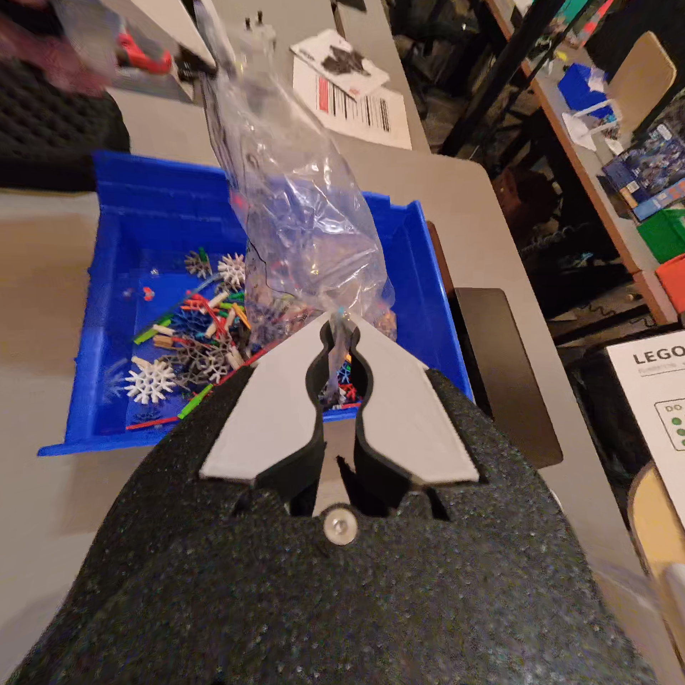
Q: What's the camera depth reading for the spot at pixel [658, 565]? Use millimeters. Format: JSON
A: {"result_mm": 172}
Q: Depth to the spot at pixel [106, 376], please. Use millimeters. Format: JSON
A: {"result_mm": 218}
Q: Does the spot at pixel [501, 383] or the spot at pixel [465, 592] sit farther from the camera? Format: JSON
A: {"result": "spot at pixel [501, 383]"}
Q: 300 mm: is the spot at pixel [512, 277] farther than that from the camera? Format: JSON
A: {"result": true}
Q: In this image, which is closer: the spot at pixel [481, 147] or the spot at pixel [180, 366]? Format: JSON
A: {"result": "spot at pixel [180, 366]"}
Q: Distance, the spot at pixel [512, 277] to the spot at pixel [658, 565]? Use millimeters. Format: JSON
A: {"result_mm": 399}
